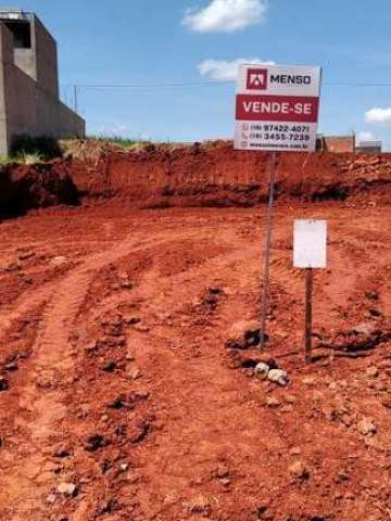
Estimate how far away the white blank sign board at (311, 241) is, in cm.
432.4
